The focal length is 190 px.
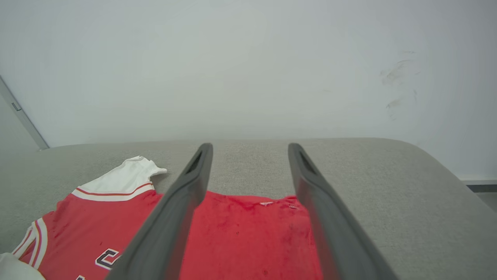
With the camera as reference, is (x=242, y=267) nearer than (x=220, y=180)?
Yes

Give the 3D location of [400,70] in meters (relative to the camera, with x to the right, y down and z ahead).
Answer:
(0.417, -0.184, 0.502)

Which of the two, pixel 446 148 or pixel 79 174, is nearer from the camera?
pixel 79 174

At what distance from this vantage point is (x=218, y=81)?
584 millimetres

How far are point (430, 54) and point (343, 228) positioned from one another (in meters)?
0.66

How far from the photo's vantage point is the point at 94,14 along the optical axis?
0.54 meters

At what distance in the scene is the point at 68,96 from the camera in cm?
69.6

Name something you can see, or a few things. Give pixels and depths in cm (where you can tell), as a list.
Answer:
- red hem (247, 198): 28.9 cm
- grey strip (23, 117)

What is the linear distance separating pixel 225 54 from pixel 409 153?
510 mm

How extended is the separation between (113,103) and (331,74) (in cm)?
74.0

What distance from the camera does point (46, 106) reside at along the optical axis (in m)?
0.74

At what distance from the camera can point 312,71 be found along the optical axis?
53.6cm

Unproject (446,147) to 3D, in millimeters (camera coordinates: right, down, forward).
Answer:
(644, 30, 586)

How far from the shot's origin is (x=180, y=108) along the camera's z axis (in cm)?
64.9

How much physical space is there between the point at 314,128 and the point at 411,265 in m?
0.45

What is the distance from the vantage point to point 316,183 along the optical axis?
0.08 metres

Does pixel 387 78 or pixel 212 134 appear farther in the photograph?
pixel 212 134

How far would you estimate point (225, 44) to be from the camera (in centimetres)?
53.2
